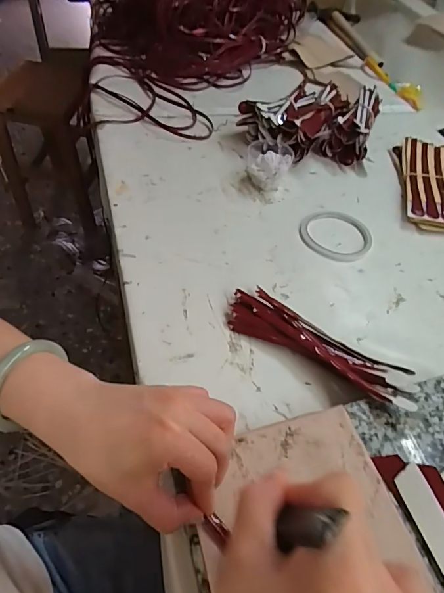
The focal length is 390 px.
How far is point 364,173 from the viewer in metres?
0.607

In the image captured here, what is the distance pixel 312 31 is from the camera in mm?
851

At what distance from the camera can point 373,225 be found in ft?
1.754

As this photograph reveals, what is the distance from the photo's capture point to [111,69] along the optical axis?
744mm

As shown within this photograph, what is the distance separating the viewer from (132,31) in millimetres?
864

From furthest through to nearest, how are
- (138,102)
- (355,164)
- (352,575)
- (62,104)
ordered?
(62,104), (138,102), (355,164), (352,575)

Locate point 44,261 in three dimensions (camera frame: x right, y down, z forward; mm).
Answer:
(-645, -125, 1412)

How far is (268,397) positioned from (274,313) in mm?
88

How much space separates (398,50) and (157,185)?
2.497 ft

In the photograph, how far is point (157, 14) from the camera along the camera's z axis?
0.792 metres

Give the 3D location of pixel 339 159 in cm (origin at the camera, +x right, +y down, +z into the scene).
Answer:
(18.7, -21.7, 61.5)

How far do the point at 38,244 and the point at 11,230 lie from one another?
145mm

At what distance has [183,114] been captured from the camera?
2.215ft

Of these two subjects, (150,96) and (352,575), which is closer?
(352,575)

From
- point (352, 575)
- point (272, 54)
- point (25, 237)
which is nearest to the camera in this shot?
point (352, 575)

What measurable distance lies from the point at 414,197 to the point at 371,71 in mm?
451

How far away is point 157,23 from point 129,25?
0.123m

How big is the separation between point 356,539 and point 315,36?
3.217 feet

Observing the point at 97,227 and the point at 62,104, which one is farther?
the point at 97,227

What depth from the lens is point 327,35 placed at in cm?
87.7

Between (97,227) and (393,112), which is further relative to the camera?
(97,227)

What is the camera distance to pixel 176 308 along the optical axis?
421mm

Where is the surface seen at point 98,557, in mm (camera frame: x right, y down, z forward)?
(-115, 243, 362)
